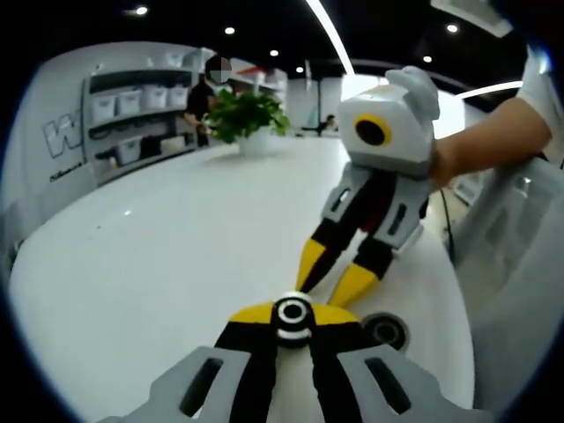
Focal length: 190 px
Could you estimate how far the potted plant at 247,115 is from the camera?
24.6 inches from the camera.
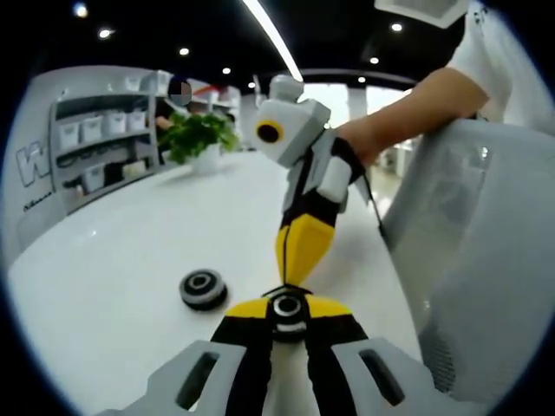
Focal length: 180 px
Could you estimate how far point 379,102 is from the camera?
157.6 inches from the camera.
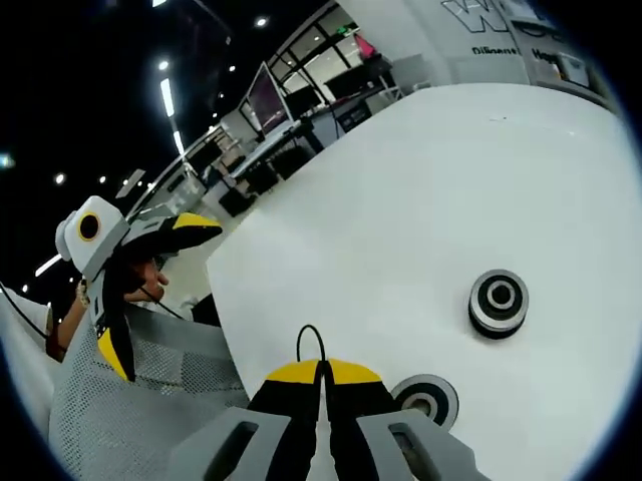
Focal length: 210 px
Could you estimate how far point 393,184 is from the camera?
10.3 inches from the camera.
